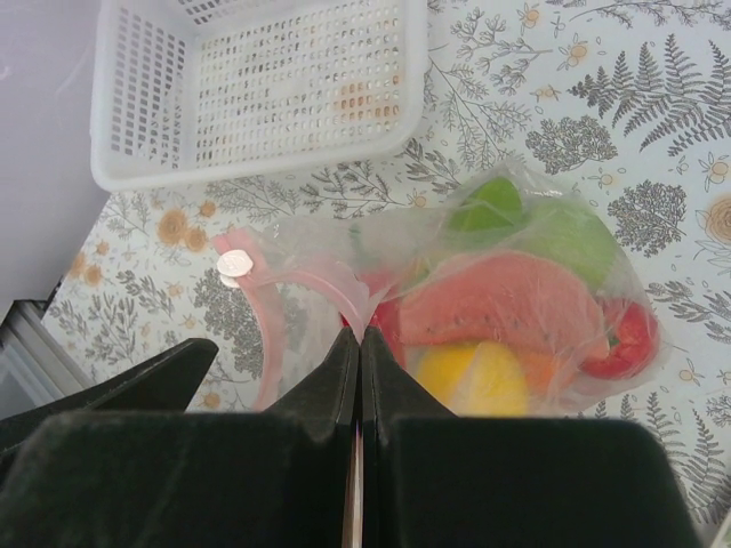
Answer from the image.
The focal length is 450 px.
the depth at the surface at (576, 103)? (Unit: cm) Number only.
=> 39.7
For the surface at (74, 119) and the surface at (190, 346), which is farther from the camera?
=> surface at (74, 119)
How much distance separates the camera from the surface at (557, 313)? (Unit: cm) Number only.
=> 29.0
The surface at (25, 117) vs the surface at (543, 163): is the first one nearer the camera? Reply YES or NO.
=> NO
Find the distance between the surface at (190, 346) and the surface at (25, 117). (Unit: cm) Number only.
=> 49.3
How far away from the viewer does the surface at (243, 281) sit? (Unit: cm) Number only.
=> 19.4
